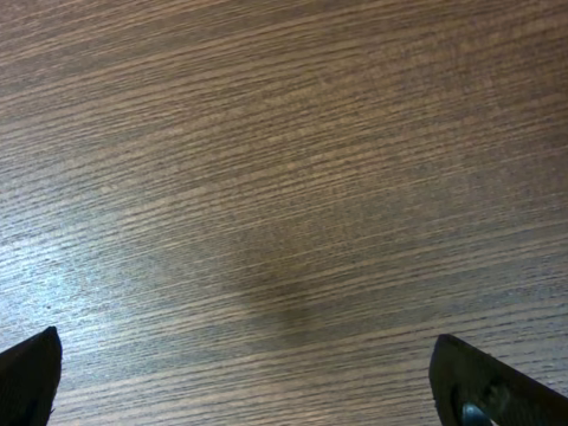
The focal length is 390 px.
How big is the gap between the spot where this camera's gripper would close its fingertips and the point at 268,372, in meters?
0.063

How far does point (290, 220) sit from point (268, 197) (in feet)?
0.042

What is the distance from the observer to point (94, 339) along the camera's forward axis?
0.153 m

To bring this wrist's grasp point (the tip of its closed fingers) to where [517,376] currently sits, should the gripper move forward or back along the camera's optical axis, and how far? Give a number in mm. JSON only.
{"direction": "back", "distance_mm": 20}

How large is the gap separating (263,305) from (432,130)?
93 mm

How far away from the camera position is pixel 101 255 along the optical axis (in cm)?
15.4

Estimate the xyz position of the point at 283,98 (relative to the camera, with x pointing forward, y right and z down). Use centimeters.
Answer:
(15.4, -0.1, -4.6)

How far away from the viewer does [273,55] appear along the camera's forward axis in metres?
0.154

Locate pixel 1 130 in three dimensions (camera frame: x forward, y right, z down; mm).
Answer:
(158, -125, -37)

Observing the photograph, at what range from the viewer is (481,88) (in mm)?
151

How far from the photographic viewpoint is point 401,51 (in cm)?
15.3

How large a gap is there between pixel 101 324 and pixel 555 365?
17.4cm

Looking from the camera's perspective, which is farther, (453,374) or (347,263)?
(347,263)

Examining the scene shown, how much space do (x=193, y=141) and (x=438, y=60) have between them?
0.328 feet

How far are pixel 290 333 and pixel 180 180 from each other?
0.246ft

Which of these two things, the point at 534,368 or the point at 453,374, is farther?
the point at 534,368

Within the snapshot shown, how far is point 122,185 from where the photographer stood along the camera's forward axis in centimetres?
15.5

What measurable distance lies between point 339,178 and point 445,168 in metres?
0.040

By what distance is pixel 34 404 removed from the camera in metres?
0.079

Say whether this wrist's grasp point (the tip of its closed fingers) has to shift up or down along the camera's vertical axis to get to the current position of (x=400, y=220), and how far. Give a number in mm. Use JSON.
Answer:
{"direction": "up", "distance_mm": 32}

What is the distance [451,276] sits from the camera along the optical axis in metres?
0.149

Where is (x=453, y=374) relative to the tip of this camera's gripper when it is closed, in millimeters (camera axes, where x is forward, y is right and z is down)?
(-5, 47, 2)

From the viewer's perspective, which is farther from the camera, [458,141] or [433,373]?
[458,141]

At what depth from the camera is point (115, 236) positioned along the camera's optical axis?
15.4cm

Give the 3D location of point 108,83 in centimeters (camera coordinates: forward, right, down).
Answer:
(15.7, -7.5, -5.5)
